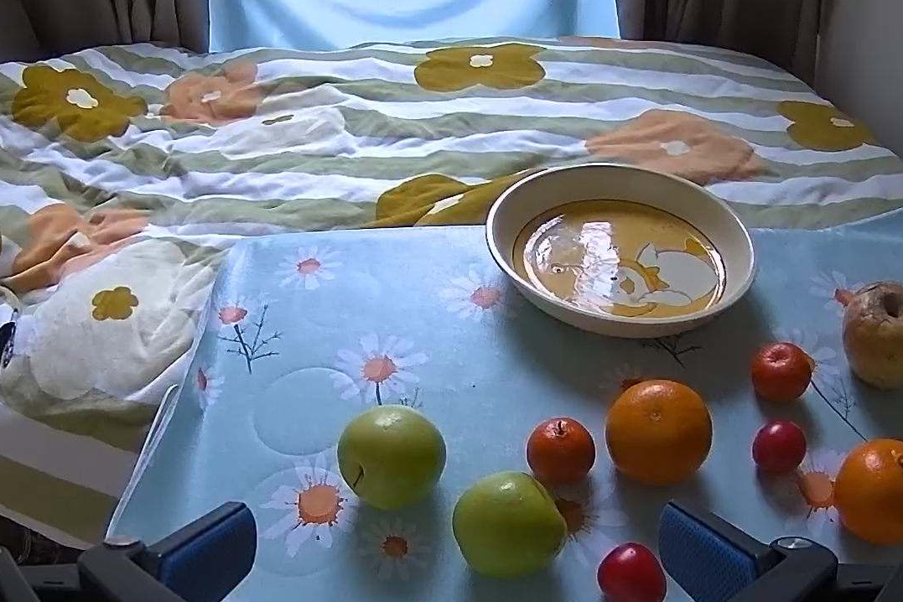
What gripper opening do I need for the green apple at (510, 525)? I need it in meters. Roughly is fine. 0.05
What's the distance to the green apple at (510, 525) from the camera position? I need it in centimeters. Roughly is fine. 28
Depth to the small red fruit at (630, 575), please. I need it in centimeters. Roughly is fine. 28
